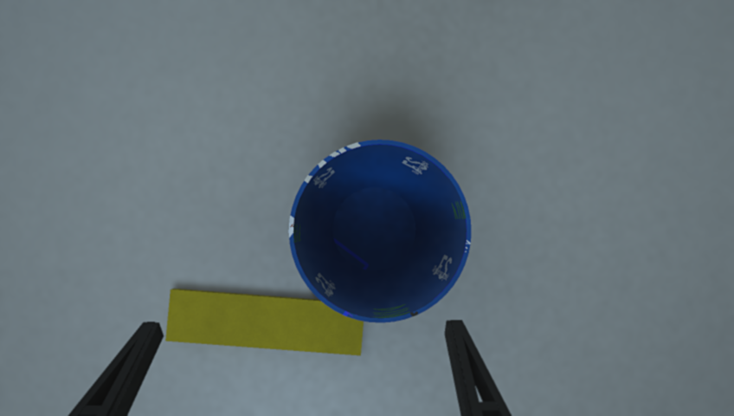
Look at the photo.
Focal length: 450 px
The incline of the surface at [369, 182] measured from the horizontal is 68°.
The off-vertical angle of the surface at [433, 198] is 11°.
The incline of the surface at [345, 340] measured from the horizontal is 0°.
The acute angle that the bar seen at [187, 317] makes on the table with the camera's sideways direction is 5°.
